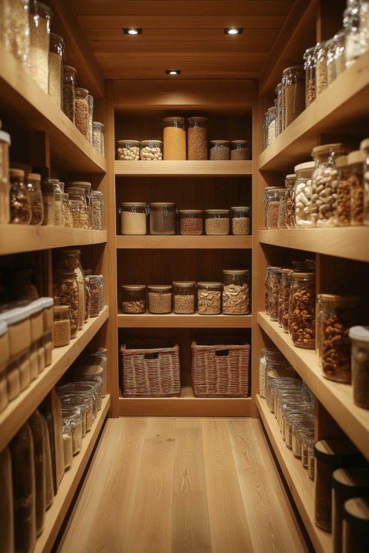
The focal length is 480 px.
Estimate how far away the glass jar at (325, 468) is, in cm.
154.3
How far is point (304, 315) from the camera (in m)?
1.883
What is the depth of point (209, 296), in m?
3.000
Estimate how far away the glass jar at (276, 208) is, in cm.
252.0
